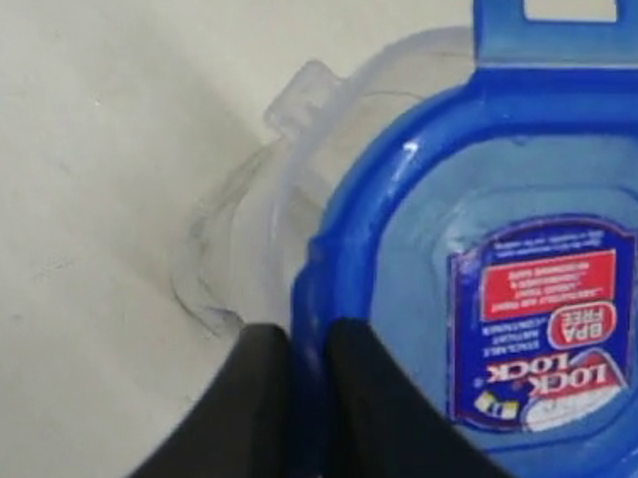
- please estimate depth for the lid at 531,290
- 14.0 cm.
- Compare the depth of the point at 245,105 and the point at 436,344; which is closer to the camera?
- The point at 436,344.
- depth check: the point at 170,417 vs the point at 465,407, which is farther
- The point at 170,417.
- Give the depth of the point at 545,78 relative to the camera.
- 13.6 cm.
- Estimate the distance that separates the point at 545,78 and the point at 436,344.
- 4.6 cm.
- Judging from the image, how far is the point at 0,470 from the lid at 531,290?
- 21.5 cm.
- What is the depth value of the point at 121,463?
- 29.9 cm.
